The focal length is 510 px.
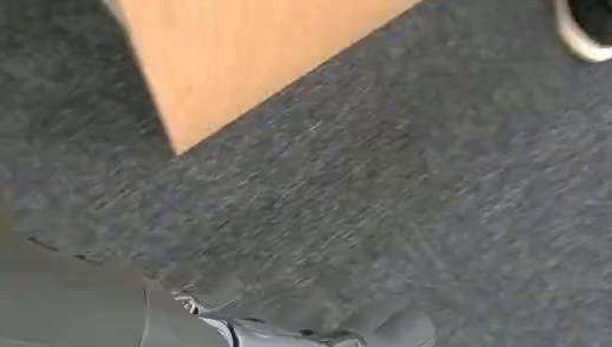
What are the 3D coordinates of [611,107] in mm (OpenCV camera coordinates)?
(587, -127, 973)

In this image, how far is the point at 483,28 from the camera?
95.1 centimetres

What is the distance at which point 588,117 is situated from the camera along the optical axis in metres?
0.957

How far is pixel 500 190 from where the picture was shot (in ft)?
2.913

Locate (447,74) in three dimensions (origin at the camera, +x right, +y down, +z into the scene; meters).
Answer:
(0.255, -0.178, 0.916)

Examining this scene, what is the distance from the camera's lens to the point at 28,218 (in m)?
0.721

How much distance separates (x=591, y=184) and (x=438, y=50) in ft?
1.227

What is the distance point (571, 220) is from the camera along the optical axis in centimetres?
90.5

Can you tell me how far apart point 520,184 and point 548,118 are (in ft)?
0.475

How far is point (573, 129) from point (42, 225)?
921 mm

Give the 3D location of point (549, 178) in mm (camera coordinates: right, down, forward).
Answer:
(439, 10, 913)

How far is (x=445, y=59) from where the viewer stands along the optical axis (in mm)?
921

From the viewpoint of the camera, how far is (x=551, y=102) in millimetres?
949

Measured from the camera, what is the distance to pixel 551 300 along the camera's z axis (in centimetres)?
86.6

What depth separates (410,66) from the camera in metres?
0.903
